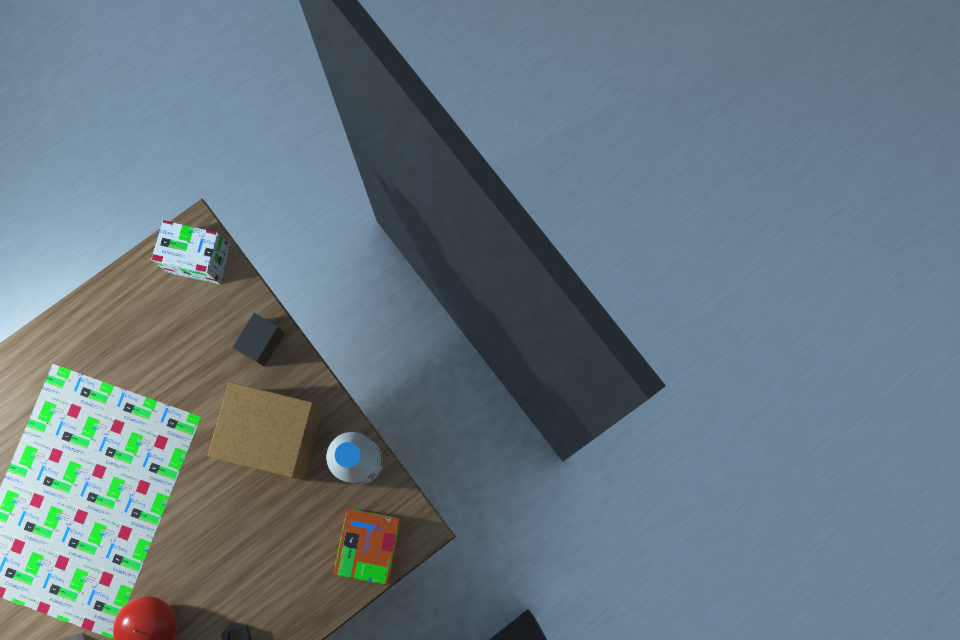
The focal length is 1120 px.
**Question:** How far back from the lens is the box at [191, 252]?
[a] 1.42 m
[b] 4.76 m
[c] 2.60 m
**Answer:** a

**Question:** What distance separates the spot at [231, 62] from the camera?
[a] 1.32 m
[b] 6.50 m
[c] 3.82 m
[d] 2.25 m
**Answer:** d

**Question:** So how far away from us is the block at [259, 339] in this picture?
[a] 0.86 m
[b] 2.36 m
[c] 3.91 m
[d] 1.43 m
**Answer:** d

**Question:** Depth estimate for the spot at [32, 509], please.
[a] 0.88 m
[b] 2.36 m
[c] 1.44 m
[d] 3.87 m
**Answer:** c

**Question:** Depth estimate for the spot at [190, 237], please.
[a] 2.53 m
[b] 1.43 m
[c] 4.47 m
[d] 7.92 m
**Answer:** b

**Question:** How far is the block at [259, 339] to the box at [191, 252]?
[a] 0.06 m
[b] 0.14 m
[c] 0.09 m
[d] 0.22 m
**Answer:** b

